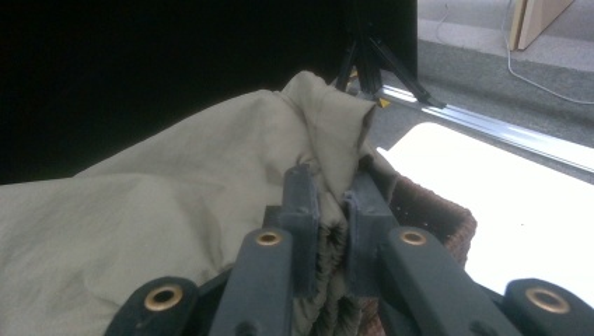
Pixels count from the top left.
Query: the spot at pixel 105,231 vs the spot at pixel 577,158, which is further away
Result: spot at pixel 577,158
Query: Looking at this photo, what's the depth of the spot at pixel 101,196? I need it in inches.
Result: 7.7
Query: Is the spot at pixel 161,83 further away from the camera than the cloth at 174,203? (Y/N)
Result: Y.
Query: Give me the depth of the spot at pixel 373,184. I need it in inches.
Result: 3.6
